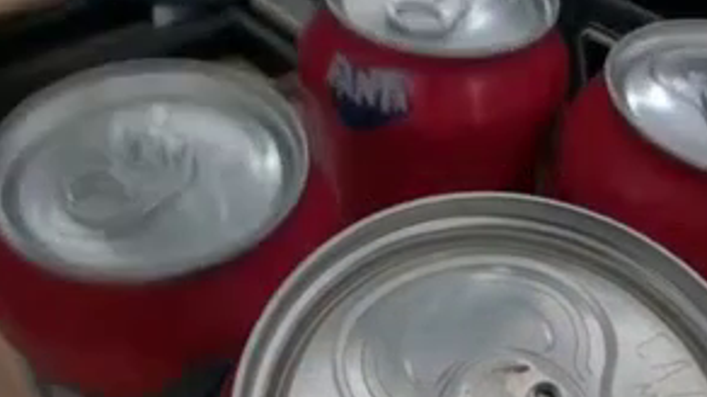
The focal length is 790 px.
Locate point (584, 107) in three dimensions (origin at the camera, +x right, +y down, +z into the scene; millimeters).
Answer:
(47, -18, 158)

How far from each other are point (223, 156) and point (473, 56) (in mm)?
56

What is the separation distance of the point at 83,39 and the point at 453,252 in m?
0.344

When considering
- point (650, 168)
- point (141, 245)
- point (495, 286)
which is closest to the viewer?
point (495, 286)

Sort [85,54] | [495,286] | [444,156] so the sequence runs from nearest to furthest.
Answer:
1. [495,286]
2. [444,156]
3. [85,54]

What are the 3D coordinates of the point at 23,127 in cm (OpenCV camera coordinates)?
(-5.6, -1.2, 13.7)

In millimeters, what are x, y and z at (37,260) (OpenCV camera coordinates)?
(-45, 9, 115)

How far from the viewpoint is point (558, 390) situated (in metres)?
0.074

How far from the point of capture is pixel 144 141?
13.6cm

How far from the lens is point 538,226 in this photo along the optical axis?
88 millimetres

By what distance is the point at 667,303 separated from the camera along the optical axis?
81mm

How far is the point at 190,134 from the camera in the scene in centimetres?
13.8

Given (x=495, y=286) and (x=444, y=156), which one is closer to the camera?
(x=495, y=286)

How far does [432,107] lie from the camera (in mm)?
162

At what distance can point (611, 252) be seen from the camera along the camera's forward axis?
3.34 inches

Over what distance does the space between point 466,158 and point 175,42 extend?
0.232 meters

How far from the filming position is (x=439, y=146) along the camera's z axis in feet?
0.540

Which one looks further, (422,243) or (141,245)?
(141,245)

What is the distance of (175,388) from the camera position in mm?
92

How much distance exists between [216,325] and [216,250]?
0.036 ft

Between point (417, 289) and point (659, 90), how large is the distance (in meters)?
0.091
